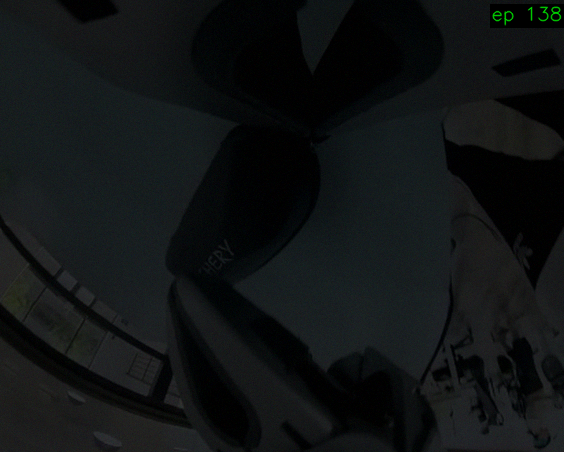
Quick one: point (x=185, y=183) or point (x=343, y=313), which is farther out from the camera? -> point (x=343, y=313)
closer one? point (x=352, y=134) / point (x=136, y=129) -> point (x=352, y=134)
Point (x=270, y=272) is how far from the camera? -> approximately 224 mm
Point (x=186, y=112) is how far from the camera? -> approximately 135 mm
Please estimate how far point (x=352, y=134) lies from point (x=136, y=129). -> approximately 171 mm
